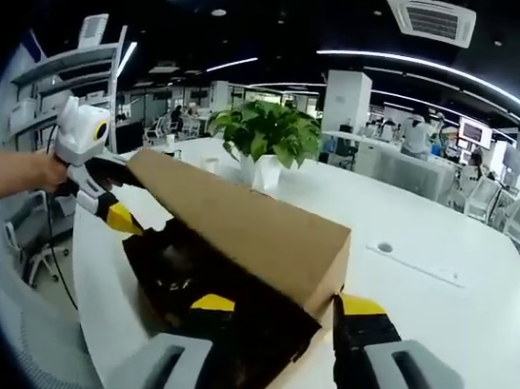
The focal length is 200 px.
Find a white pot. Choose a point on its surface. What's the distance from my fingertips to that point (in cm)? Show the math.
Where the fingertips would meet: at (304, 282), depth: about 12.8 cm
White pot: at (262, 174), depth: about 66.2 cm
Ahead = object depth - fingertip depth = 66.2 - 12.8 = 53.4 cm
Right of the fingertips: about -9.4 cm
Down from the fingertips: about -14.3 cm
Total distance = sqrt(ahead^2 + right^2 + down^2) = sqrt(53.4^2 + (-9.4)^2 + (-14.3)^2) = 56.1 cm
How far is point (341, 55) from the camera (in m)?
3.828
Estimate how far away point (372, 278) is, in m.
0.352
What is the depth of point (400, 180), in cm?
98.7
